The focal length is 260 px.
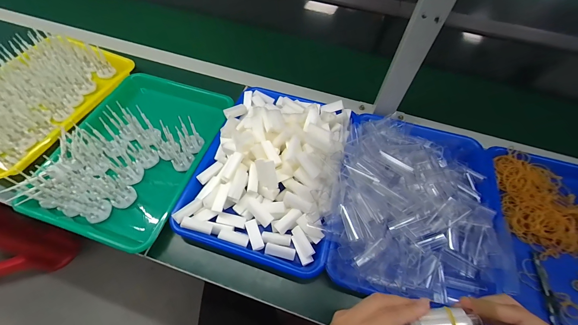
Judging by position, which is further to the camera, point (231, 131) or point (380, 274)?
point (231, 131)

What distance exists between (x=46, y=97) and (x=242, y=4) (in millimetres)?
1583

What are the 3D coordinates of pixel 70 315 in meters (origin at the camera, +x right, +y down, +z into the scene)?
(-0.796, 0.556, 0.964)

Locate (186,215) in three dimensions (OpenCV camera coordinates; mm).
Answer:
(-157, 82, 406)

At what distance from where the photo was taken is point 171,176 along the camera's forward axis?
0.48 meters

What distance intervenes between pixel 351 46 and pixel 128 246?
4.435ft

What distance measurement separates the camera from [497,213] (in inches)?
16.57

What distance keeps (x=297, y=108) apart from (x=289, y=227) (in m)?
0.22

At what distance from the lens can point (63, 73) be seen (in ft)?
1.79

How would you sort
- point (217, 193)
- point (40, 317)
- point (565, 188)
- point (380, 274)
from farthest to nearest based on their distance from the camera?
point (40, 317) → point (565, 188) → point (217, 193) → point (380, 274)

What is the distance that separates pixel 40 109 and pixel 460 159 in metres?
0.79

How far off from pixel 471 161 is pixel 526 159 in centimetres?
12.8

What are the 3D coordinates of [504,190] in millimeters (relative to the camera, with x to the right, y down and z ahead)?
(386, 51, 473)

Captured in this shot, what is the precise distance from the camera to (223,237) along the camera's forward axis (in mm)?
401

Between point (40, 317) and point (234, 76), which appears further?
point (40, 317)

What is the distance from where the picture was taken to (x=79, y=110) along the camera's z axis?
20.93 inches

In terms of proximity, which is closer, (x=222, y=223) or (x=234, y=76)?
(x=222, y=223)

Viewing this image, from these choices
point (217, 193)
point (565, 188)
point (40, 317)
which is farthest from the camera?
point (40, 317)

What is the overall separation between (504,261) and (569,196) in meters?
0.23

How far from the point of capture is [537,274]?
1.332ft

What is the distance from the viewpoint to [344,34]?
4.569ft

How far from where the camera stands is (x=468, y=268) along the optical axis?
0.39 metres

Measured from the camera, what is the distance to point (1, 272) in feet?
3.12
